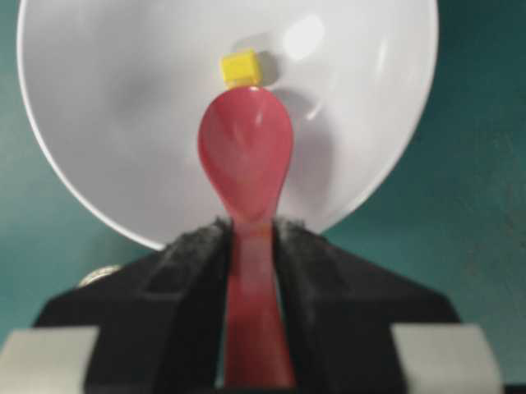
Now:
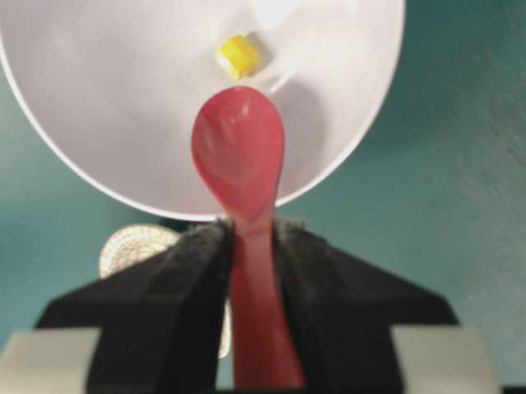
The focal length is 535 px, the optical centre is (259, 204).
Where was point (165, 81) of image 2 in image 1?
[179, 108]
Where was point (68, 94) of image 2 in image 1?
[77, 95]
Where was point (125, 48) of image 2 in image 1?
[145, 68]
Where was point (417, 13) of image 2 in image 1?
[443, 79]
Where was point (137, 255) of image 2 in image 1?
hidden
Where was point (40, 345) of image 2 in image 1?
on the gripper
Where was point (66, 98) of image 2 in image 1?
[74, 97]
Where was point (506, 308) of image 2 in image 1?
out of view
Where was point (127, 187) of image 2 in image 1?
[117, 197]
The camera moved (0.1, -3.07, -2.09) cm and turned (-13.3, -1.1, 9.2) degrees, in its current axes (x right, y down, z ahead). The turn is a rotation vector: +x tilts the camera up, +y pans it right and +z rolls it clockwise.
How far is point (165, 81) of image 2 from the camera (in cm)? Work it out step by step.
In image 1: (179, 108)
Lens distortion: small
With the camera's turn undone = (179, 108) rotated by (13.3, 1.1, -9.2) degrees = (159, -13)
Parallax in y = -13 - 81 = -94 px
Pixels from centre = -13 - 204 = -217 px
Depth = (focal length × move down - pixels from centre × move ahead) / parallax = (535 × (-3.07) - (-217) × (-2.09)) / (-94) = (-1642.45 - 453.53) / (-94) = -2095.98 / (-94) = 22.3 cm
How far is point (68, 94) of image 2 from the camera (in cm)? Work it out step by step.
In image 1: (77, 95)
Lens distortion: small
With the camera's turn undone = (77, 95) rotated by (13.3, 1.1, -9.2) degrees = (49, -8)
Parallax in y = -8 - 94 = -102 px
Pixels from centre = -8 - 204 = -212 px
Depth = (focal length × move down - pixels from centre × move ahead) / parallax = (535 × (-3.07) - (-212) × (-2.09)) / (-102) = (-1642.45 - 443.08) / (-102) = -2085.53 / (-102) = 20.4 cm
